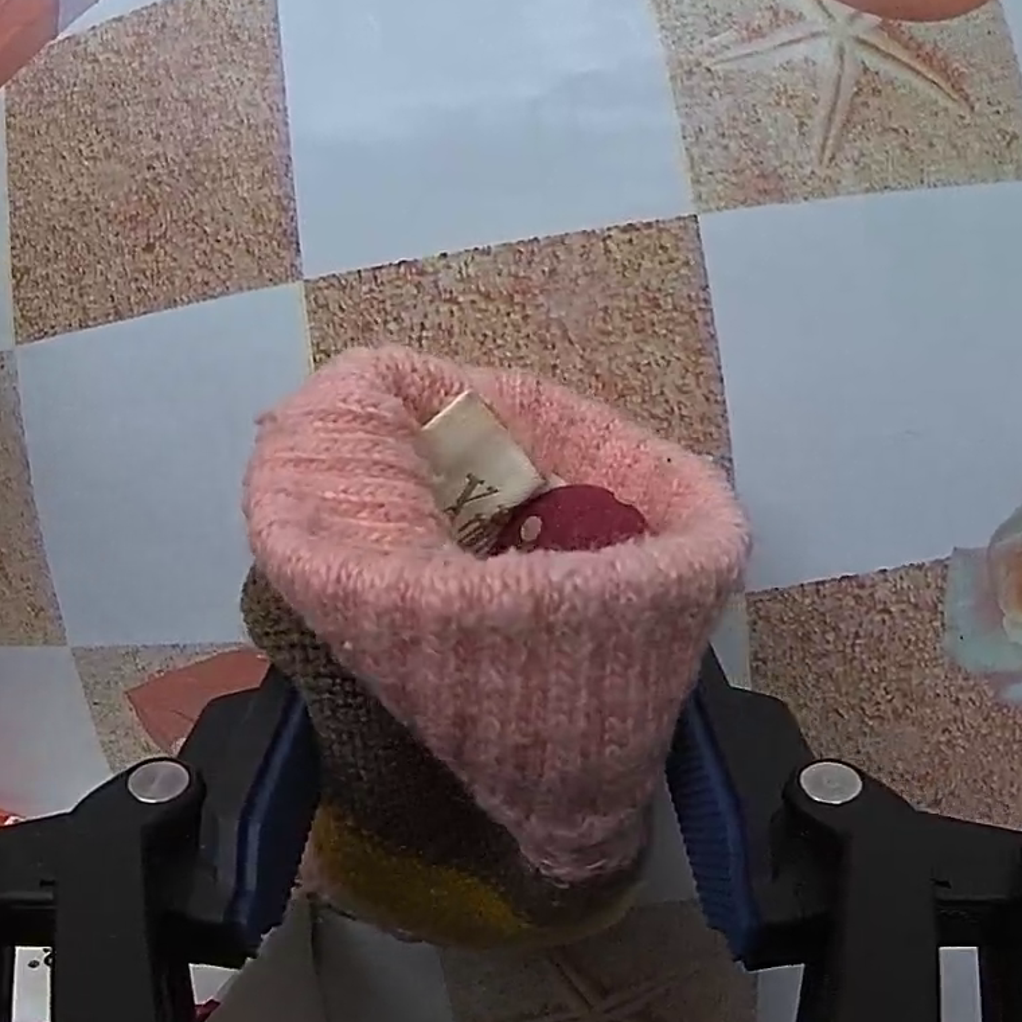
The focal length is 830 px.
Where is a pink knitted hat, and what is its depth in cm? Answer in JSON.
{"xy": [542, 677], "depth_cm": 7.9}
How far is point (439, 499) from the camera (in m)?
0.104
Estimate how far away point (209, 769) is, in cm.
8.1
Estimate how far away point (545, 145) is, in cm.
13.2
